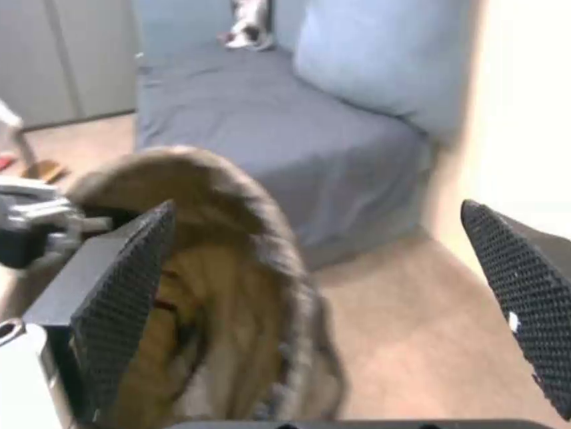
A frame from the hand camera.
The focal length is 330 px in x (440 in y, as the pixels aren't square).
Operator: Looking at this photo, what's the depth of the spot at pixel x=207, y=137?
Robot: around 33.3 in
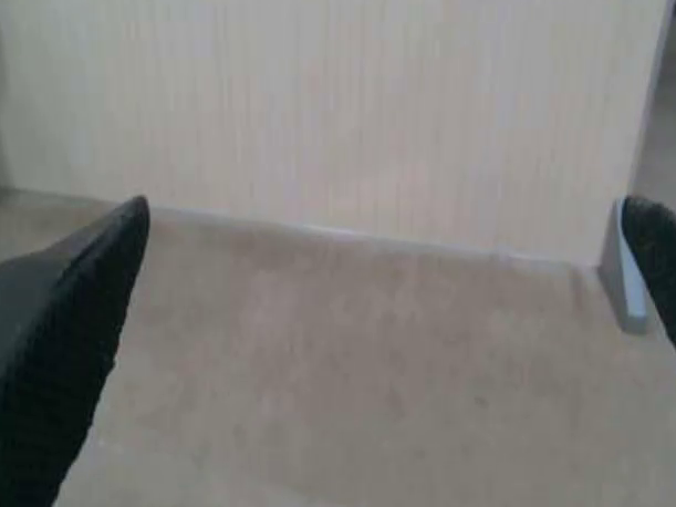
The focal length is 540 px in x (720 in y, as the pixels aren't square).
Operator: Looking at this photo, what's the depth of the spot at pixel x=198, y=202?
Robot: around 42.1 in
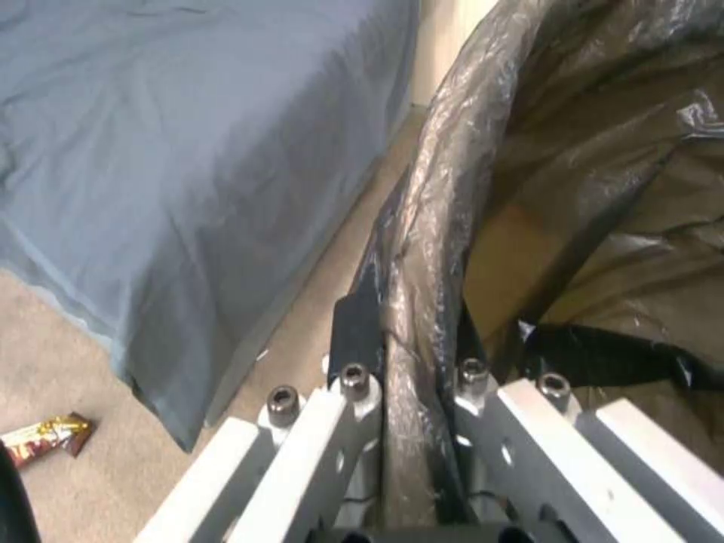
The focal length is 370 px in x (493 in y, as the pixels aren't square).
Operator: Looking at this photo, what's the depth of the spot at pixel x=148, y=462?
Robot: around 21.9 in
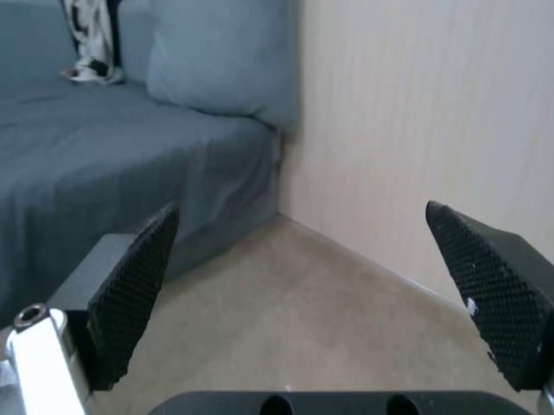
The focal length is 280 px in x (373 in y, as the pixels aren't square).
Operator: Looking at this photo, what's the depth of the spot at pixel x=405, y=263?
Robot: around 32.3 in
